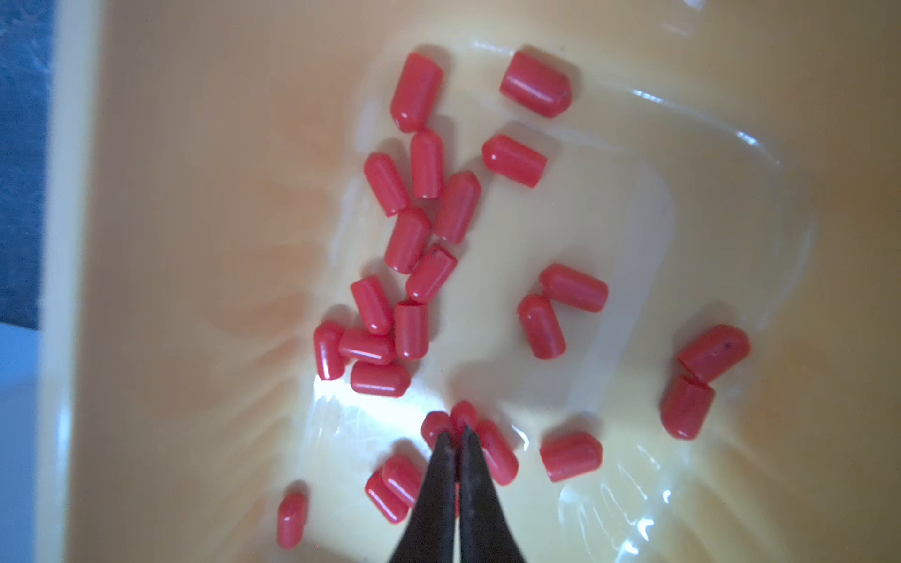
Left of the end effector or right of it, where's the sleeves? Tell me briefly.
Left, no doubt.

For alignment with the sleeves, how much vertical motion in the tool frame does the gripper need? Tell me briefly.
Roughly 2.2 inches up.

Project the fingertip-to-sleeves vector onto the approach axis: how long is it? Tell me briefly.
1.1 inches forward.

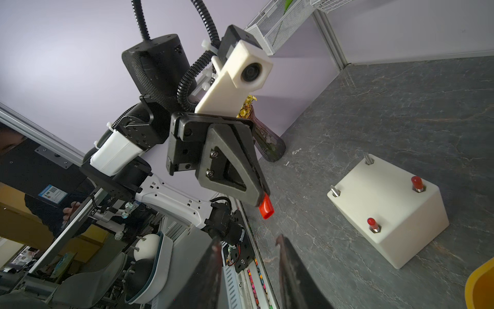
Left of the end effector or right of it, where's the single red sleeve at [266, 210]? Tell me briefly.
Right, no doubt.

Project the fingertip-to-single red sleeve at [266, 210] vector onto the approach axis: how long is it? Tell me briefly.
1.6 inches forward.

